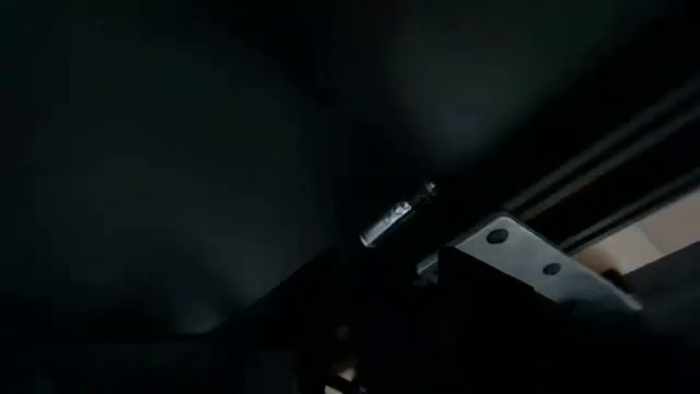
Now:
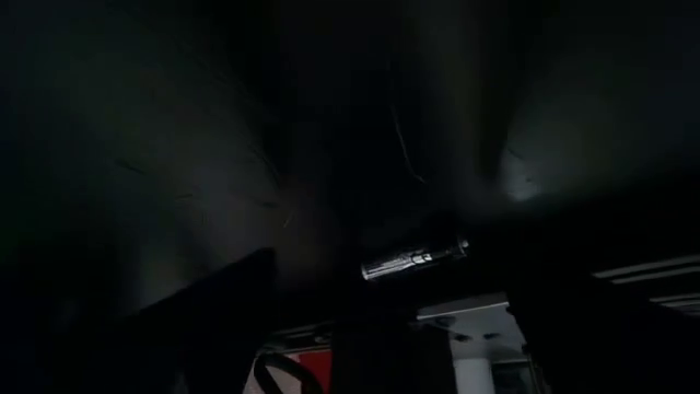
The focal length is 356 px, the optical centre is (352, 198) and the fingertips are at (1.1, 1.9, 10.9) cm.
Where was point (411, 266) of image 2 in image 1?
[397, 220]
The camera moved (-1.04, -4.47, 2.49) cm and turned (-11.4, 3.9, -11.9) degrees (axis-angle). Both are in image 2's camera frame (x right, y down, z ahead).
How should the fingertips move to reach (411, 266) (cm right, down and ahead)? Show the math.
Match in image 1: (397, 220)
Lens distortion: small
Corrected for the turn = (397, 220) rotated by (11.4, -3.9, 11.9) degrees = (375, 156)
Disparity in y = 156 - 266 = -110 px
Pixels from centre = 156 - 198 = -42 px
Depth = (focal length * move down - pixels from centre * move ahead) / disparity = (356 * (-4.47) - (-42) * 2.49) / (-110) = (-1591.32 - (-104.58)) / (-110) = -1486.74 / (-110) = 13.5 cm
Right of the camera = (x - centre x) * depth / focal length = (411 - 352) * 13.5 / 356 = 2.2 cm
Down from the camera = (y - centre y) * depth / focal length = (266 - 198) * 13.5 / 356 = 2.6 cm
Offset = (right, down, depth) - fingertips = (2.2, 2.6, 13.5) - (1.1, 1.9, 10.9) = (1.1, 0.7, 2.6) cm
Between the fingers? no
